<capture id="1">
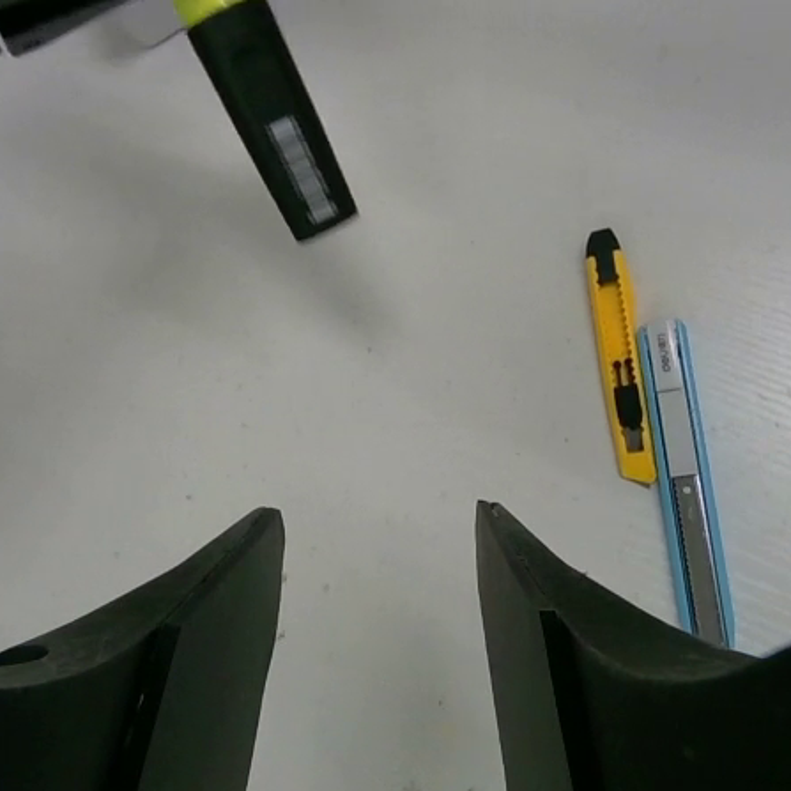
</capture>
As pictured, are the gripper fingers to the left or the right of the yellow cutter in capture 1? left
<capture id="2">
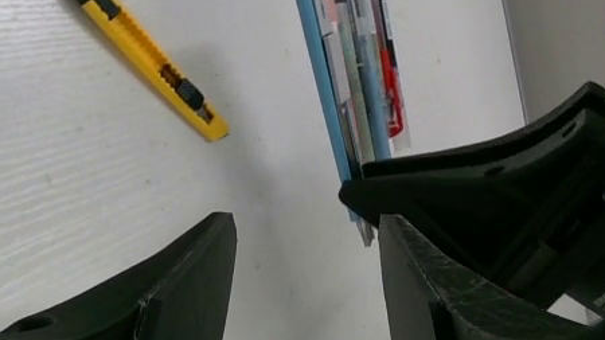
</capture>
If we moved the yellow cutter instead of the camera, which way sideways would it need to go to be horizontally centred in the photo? right
